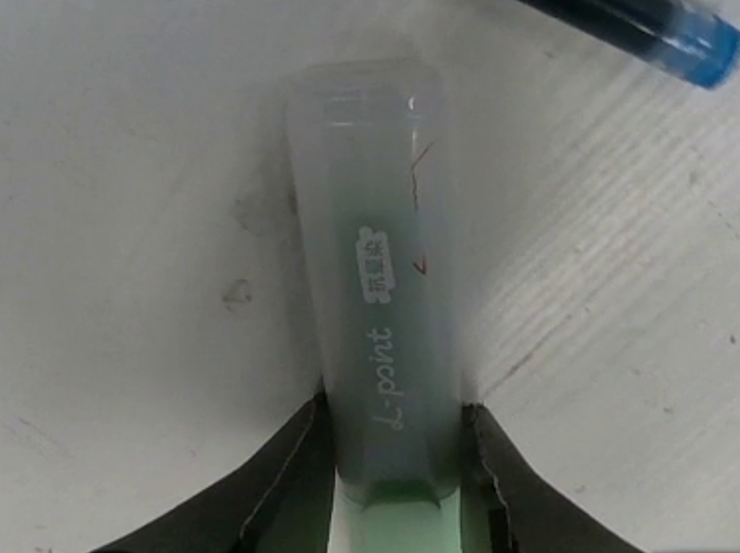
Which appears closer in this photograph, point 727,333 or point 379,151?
point 379,151

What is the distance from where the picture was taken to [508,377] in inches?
5.67

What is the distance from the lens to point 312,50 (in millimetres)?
114

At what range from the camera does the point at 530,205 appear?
0.127m

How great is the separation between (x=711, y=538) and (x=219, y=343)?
11.8cm

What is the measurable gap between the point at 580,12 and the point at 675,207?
39 millimetres

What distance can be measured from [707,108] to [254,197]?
0.072 meters

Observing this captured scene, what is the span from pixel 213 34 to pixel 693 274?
0.088 meters

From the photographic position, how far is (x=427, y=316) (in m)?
0.124

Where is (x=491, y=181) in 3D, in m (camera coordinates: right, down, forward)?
(0.019, -0.015, 0.124)

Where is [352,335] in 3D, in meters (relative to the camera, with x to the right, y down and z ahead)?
(-0.003, 0.010, 0.124)

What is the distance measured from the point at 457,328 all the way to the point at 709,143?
52mm

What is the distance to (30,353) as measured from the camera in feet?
0.458

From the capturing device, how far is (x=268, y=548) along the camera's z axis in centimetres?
8.5

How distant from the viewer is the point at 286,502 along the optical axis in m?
0.094

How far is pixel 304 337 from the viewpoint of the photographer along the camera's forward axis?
139mm

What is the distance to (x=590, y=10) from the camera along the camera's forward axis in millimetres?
106

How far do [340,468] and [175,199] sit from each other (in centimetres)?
5.6

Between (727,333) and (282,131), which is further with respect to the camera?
(727,333)

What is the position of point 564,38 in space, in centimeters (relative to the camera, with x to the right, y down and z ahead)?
(2.8, -3.5, 11.4)
